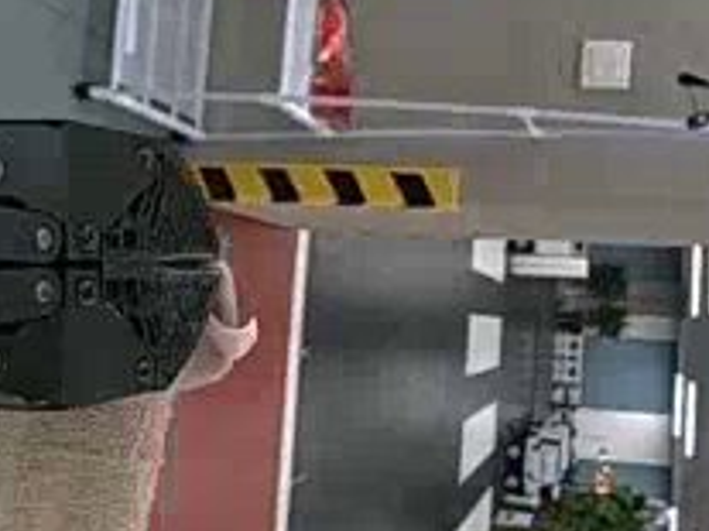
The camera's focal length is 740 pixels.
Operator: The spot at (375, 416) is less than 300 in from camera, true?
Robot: Yes
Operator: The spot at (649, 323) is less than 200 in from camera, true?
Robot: No
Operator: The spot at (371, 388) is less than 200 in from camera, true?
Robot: Yes
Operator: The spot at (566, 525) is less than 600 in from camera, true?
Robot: Yes
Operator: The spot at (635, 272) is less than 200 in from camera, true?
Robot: No
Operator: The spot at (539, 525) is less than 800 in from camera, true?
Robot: Yes
